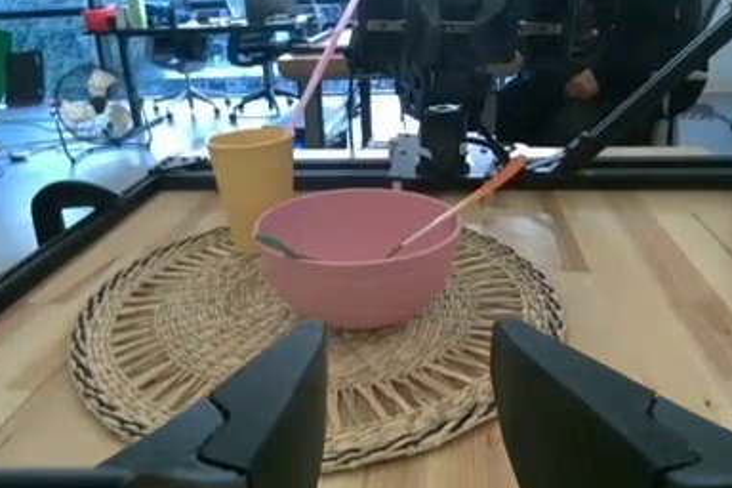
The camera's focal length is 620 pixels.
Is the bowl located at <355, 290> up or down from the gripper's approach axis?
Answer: Down.
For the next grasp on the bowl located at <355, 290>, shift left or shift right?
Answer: Left.
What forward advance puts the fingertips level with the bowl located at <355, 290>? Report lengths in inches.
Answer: 10.6 inches.
